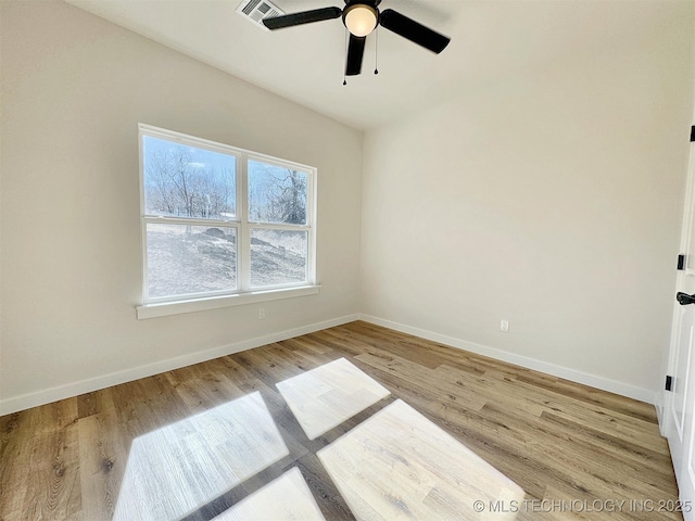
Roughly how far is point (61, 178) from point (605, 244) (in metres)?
4.29

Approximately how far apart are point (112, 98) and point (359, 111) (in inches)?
97.8

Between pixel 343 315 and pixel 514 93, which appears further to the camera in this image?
pixel 343 315

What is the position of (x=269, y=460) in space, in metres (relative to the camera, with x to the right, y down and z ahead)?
(-0.44, 1.12, 1.56)

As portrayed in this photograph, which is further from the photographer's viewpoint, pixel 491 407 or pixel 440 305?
pixel 440 305

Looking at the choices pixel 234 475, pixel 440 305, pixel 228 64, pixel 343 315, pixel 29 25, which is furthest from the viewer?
pixel 343 315

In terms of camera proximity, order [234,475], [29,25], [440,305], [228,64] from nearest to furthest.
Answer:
[234,475], [29,25], [228,64], [440,305]

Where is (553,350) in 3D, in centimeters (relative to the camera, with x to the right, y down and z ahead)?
(195, 85, 263)

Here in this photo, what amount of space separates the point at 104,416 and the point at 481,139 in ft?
13.3

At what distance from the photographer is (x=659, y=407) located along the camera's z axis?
1.99 metres

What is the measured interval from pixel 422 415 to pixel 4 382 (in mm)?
2873

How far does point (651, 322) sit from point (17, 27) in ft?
16.4

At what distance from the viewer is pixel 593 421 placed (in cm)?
195

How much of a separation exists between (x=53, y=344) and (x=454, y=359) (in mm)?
3426

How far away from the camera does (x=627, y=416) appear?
2.02 m

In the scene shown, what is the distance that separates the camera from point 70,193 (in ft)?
6.72

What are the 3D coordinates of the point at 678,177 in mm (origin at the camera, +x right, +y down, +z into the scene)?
(2439, -613, 2045)

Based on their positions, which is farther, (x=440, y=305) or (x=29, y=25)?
(x=440, y=305)

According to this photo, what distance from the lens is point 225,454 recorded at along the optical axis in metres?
1.60

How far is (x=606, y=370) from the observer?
7.79 ft

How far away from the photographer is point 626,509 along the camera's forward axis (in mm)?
1308

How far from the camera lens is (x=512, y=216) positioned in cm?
282

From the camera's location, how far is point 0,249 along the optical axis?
183 centimetres
